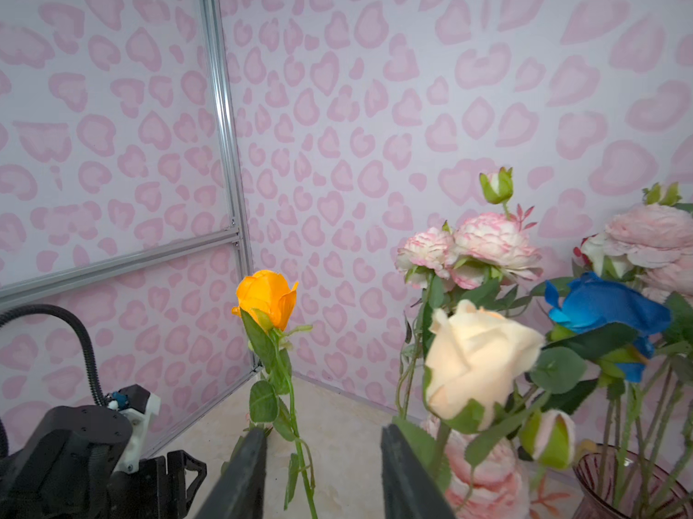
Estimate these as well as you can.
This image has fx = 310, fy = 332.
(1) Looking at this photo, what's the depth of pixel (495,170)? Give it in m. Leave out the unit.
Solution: 0.558
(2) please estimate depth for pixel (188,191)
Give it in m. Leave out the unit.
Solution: 0.740
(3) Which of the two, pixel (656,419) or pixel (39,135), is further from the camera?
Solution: pixel (39,135)
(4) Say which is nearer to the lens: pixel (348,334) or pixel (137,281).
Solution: pixel (137,281)
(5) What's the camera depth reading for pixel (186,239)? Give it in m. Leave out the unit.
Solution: 0.731
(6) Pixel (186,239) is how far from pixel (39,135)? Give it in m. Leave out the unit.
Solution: 0.314
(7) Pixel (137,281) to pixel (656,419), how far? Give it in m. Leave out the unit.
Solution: 0.872
